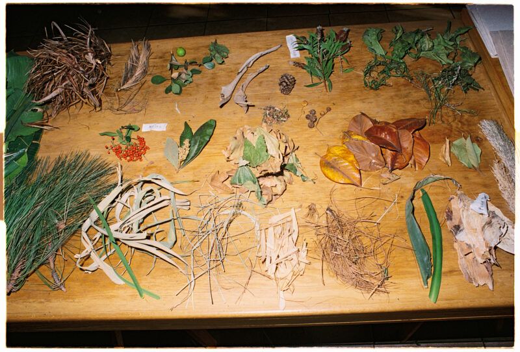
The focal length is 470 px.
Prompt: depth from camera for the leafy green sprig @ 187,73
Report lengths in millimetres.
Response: 1388 mm.

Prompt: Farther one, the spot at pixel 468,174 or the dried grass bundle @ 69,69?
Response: The dried grass bundle @ 69,69.

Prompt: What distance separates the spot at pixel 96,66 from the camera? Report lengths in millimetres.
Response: 1399 mm.

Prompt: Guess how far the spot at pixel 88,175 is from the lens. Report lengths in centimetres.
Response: 120.7 cm.

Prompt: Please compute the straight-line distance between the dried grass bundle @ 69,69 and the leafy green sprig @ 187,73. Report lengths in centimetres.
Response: 33.7 cm.

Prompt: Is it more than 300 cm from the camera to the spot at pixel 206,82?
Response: No.

